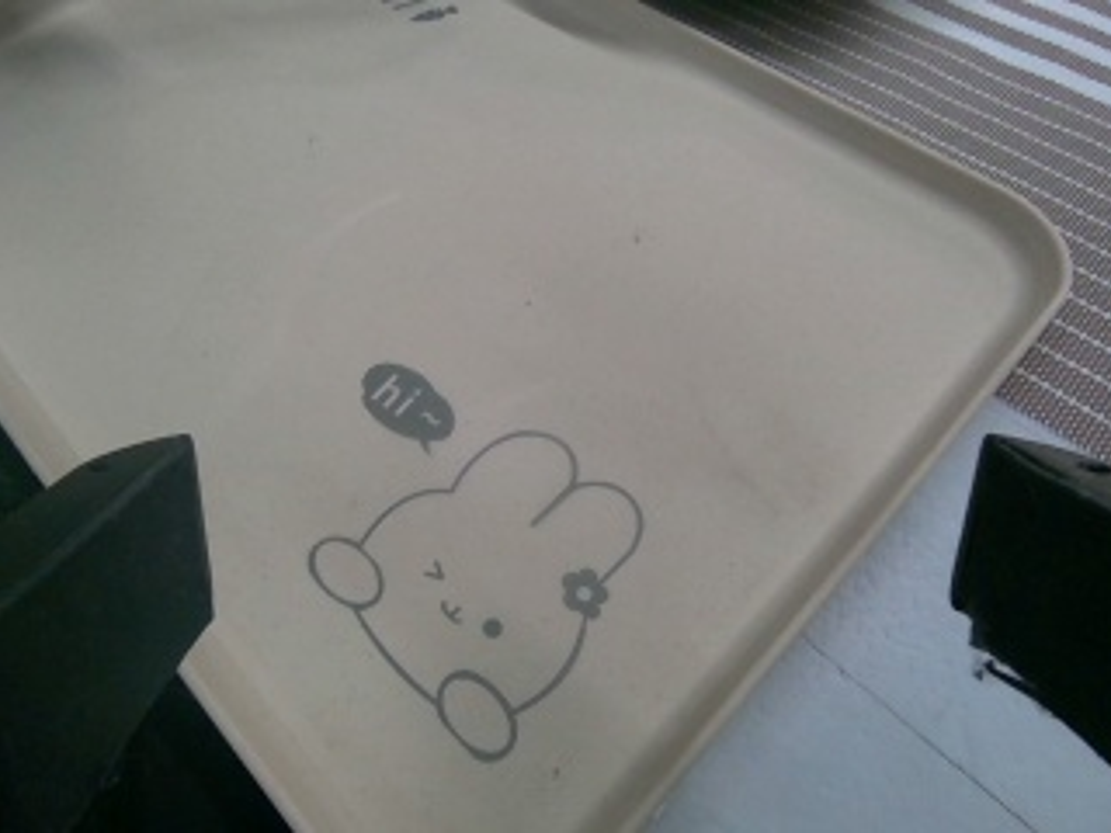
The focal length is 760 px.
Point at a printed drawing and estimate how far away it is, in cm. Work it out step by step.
Location: (470, 577)
Opposite edges: (394, 664), (595, 483)
Apparent size = √((595 − 394)² + (664 − 483)²) = 270 px
Physical size ≈ 6.7 cm
Depth = focal length × physical size ÷ apparent size = 760 × 6.7 ÷ 270 = 18.9 cm
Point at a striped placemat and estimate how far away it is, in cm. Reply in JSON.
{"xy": [1081, 95], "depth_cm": 28.3}
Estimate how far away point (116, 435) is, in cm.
20.9
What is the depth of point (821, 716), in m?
0.169
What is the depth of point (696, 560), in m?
0.187
